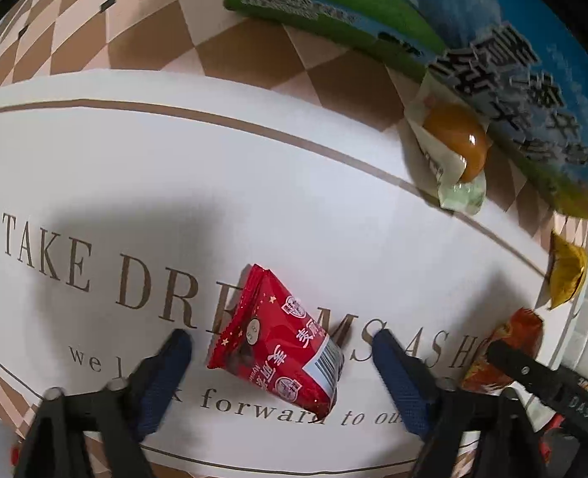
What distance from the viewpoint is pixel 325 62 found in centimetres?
10.2

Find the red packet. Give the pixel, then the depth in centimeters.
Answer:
(279, 344), 9.9 centimeters

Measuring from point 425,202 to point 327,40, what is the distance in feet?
0.322

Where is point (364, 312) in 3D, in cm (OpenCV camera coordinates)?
(3.5, 3.6, 12.1)

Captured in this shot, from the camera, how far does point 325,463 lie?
0.444 ft

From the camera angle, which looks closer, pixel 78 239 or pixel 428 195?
pixel 78 239

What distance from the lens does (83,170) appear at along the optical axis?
88 mm

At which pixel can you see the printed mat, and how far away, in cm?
(153, 163), 9.5 cm

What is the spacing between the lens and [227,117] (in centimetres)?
9.9

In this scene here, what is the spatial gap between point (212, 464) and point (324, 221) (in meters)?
0.181

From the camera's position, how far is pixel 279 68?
99 mm

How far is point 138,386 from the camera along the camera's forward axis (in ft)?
0.201

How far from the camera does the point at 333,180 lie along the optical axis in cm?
10.9

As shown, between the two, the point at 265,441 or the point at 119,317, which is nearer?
the point at 119,317

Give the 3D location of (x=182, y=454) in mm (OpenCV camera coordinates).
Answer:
(-76, 149, 117)

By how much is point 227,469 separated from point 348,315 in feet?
0.486

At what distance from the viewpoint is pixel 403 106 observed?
0.113 metres
